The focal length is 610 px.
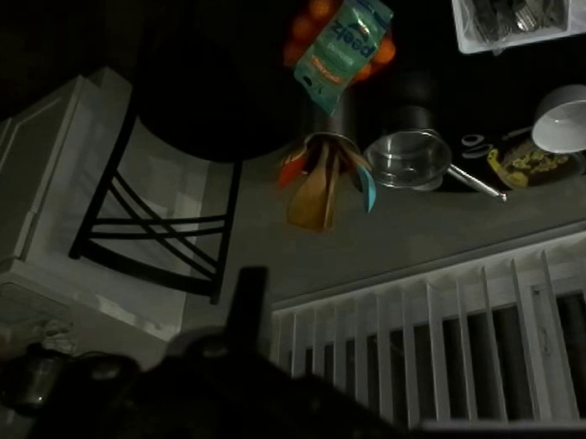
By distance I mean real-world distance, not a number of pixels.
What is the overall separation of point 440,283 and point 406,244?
0.618 feet

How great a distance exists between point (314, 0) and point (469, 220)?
964 millimetres

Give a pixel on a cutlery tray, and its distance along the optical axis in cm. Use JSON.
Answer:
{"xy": [570, 12], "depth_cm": 104.4}

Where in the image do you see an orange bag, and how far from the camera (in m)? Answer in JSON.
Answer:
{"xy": [339, 49], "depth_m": 1.197}

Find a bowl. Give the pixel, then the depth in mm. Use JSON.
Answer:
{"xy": [573, 118], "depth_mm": 1276}

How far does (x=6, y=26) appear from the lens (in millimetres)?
2195

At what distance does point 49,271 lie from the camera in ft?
6.282

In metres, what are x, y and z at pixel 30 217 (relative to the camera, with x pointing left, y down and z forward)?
(0.806, -0.005, 1.945)

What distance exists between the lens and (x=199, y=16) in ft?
4.636

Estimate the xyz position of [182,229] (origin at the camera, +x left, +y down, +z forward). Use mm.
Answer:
(378, 34, 2135)

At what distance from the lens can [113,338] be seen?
2168mm

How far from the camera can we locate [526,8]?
3.519ft

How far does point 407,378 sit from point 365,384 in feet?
0.446

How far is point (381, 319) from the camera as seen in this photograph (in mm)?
1868

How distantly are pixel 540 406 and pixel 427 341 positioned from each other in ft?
1.154

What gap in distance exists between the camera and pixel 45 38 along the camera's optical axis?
7.308 feet

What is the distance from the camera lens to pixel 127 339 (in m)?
2.159

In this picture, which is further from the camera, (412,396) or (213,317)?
(213,317)

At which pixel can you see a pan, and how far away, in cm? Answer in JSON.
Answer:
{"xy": [408, 157], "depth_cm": 147.2}

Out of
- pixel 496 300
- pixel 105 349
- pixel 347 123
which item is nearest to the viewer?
pixel 347 123

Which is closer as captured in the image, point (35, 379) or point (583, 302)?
point (583, 302)
